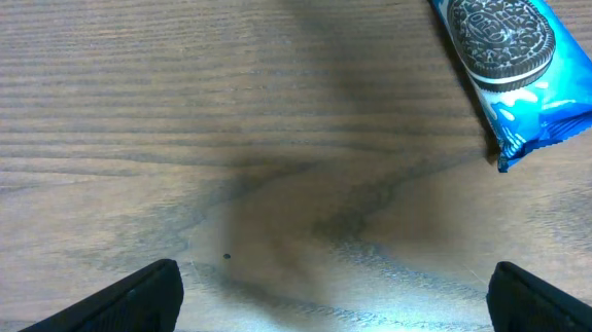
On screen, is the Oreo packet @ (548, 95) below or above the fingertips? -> above
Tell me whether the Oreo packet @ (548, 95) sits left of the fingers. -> nope
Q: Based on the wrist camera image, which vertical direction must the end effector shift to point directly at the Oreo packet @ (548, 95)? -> up
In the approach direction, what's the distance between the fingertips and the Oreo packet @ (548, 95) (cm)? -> 5.6 cm
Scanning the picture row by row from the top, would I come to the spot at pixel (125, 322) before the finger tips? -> nope
